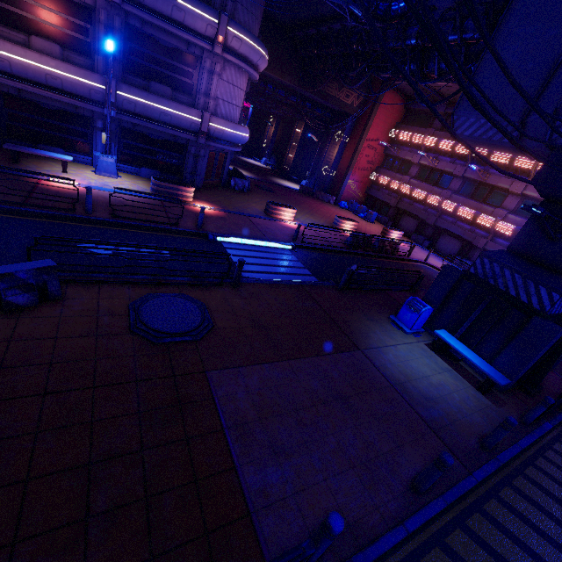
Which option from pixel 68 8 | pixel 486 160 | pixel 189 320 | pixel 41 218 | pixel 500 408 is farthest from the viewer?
pixel 68 8

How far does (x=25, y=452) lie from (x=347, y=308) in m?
9.61

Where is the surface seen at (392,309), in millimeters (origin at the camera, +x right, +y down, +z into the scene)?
(4984, 1270, 12508)

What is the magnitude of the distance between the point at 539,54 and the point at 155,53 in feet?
56.5

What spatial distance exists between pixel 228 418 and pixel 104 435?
6.78 ft

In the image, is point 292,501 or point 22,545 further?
point 292,501

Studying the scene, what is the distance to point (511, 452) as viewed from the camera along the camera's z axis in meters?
7.17

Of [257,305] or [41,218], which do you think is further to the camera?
[41,218]

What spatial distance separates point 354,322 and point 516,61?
11.2m

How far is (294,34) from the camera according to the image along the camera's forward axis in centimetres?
2295

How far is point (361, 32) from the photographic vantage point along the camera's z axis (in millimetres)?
18547

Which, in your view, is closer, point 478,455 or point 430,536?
point 430,536

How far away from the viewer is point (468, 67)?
1389 cm

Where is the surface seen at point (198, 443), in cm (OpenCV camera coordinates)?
(-144, 283, 491)

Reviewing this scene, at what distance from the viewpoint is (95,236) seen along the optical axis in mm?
10125

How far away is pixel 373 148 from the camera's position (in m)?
31.5

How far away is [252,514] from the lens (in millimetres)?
4266

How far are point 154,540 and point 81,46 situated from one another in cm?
1988

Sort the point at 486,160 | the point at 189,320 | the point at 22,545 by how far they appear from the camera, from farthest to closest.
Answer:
the point at 189,320 > the point at 22,545 > the point at 486,160

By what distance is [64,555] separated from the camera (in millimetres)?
3320

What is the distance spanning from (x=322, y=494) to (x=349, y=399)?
2.48m

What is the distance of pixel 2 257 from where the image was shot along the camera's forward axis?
7637 millimetres

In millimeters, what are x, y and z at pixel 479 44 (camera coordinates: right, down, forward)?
(9326, -11146, 13234)
